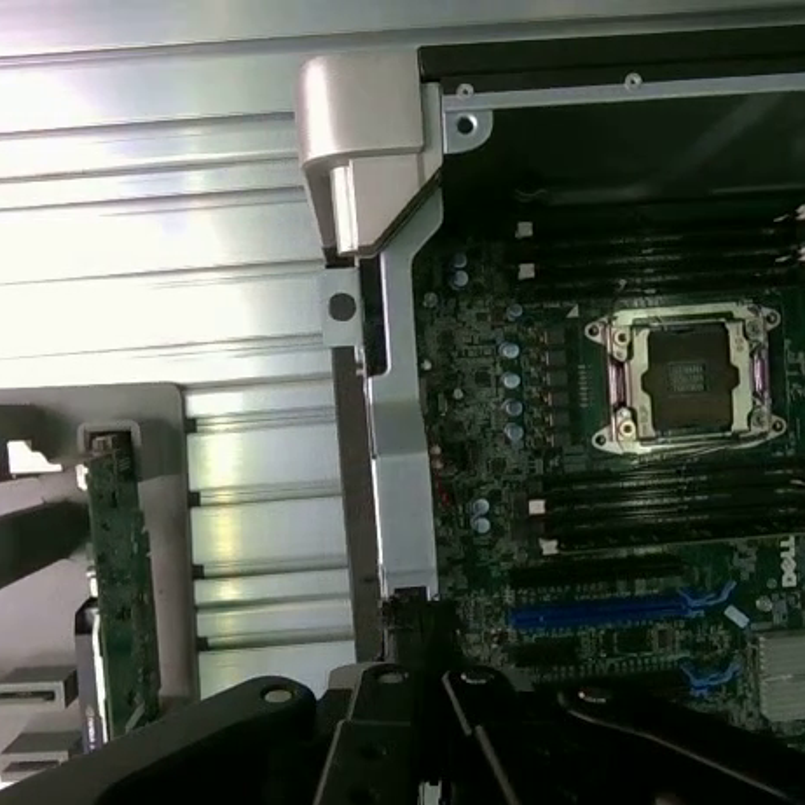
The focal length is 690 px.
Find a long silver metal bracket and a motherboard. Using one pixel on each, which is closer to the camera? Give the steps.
Long silver metal bracket: pixel (369, 117), depth: about 20.0 cm
Motherboard: pixel (683, 397), depth: about 35.0 cm
Depths: 20.0 < 35.0
Answer: long silver metal bracket
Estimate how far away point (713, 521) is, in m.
0.35
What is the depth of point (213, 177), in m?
0.36
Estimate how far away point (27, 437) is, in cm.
35.0
